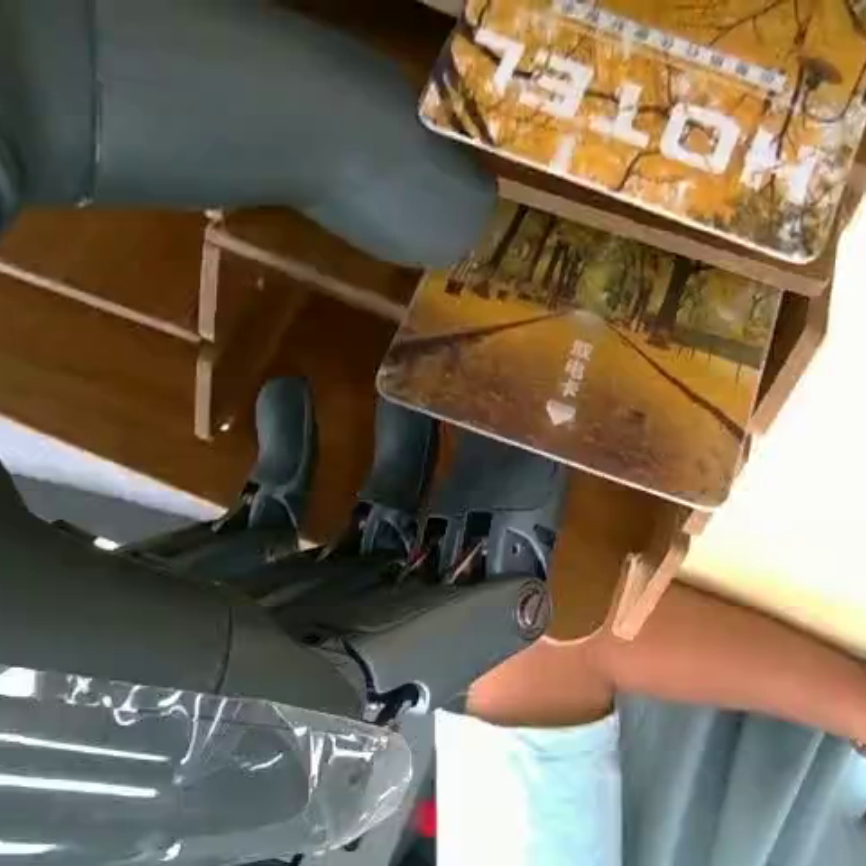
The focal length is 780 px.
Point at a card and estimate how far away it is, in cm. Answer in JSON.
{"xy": [578, 343], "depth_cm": 12.6}
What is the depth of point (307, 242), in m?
0.139
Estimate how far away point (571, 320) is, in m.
0.126
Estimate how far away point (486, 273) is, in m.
0.128
